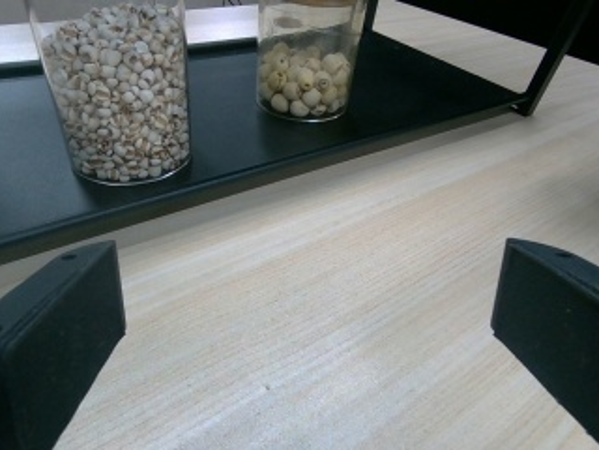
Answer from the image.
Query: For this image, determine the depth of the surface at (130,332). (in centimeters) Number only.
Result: 16.2
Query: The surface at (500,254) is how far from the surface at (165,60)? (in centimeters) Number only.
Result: 19.9
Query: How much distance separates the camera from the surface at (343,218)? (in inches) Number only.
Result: 9.2
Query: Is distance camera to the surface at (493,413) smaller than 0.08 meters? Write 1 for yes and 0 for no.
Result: 0
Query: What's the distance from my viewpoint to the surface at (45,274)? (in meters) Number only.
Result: 0.073
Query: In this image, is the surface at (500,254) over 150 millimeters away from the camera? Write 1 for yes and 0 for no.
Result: 1
